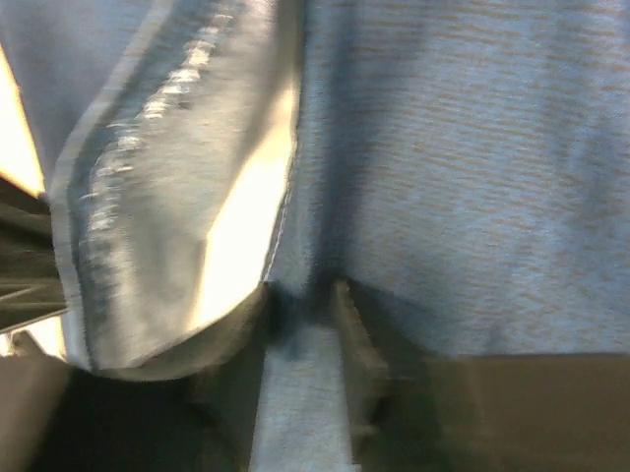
Prompt: The case seen at x=472, y=147 is it farther from camera than the spot at x=32, y=220?
Response: no

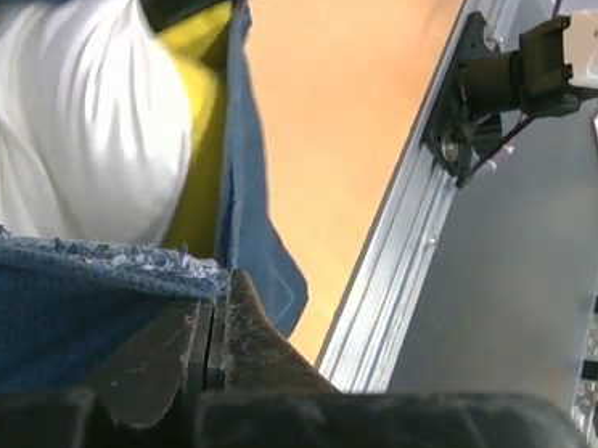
Prompt: The spot at x=193, y=297 is it farther from camera than the metal rail seen at x=433, y=217?
Response: no

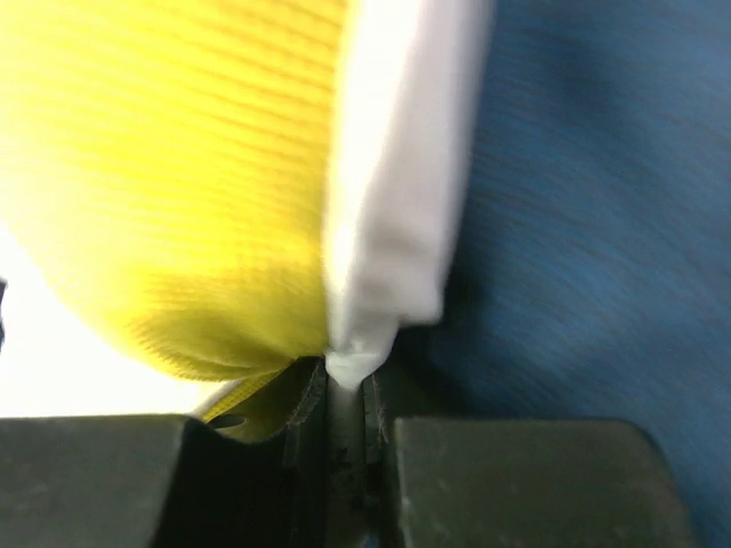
Prompt: The spot at x=351, y=330 is it farther from camera than the spot at x=274, y=409?
Response: yes

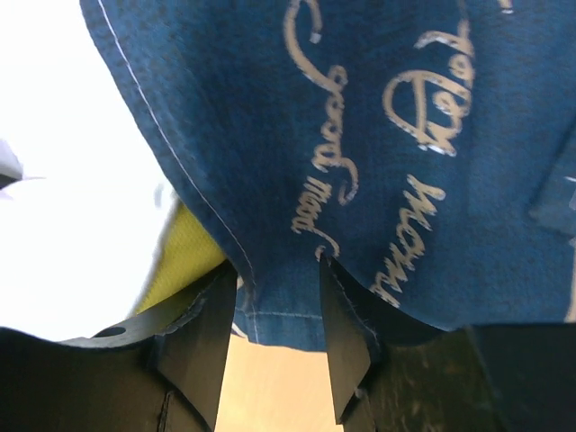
Prompt: The spot at x=418, y=283 is it farther from camera than the spot at x=146, y=60?
Response: yes

